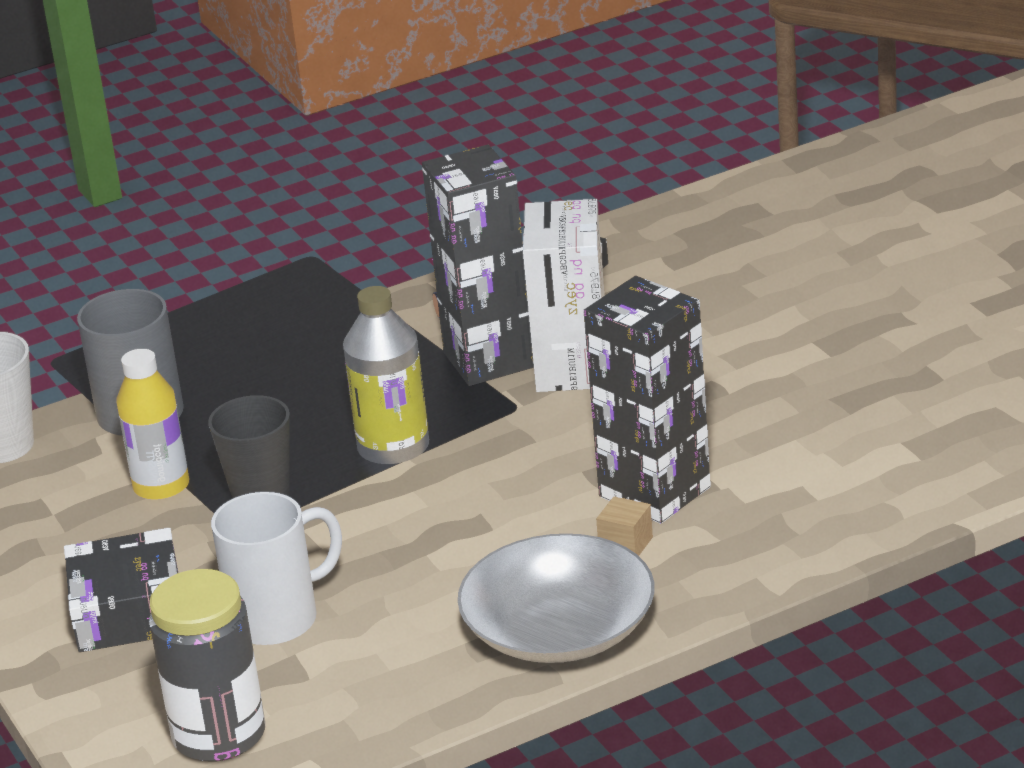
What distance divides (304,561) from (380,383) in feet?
0.788

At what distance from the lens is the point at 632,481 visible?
8.479 feet

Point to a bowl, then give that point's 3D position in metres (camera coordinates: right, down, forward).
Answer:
(556, 597), at (0.038, 0.182, 2.502)

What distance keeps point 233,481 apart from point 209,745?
0.349 metres

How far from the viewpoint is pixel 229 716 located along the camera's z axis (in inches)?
91.98

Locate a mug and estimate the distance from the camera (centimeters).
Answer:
(120,335), 271.5 centimeters

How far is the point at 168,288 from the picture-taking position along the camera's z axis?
14.998 ft

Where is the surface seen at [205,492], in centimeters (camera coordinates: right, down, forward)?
(-28.0, 9.9, 268.6)

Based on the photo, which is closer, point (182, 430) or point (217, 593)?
point (217, 593)

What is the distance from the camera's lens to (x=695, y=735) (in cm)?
356.3

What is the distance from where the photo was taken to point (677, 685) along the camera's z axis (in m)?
3.646

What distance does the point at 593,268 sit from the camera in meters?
2.705

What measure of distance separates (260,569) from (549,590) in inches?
9.87

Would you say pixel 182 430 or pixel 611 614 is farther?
pixel 182 430

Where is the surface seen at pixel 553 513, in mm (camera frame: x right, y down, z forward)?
(37, 115, 2613)

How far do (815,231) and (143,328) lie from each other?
2.331 ft

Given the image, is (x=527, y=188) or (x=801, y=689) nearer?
(x=801, y=689)

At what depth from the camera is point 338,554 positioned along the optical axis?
8.272 ft

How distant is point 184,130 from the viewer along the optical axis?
5016 mm
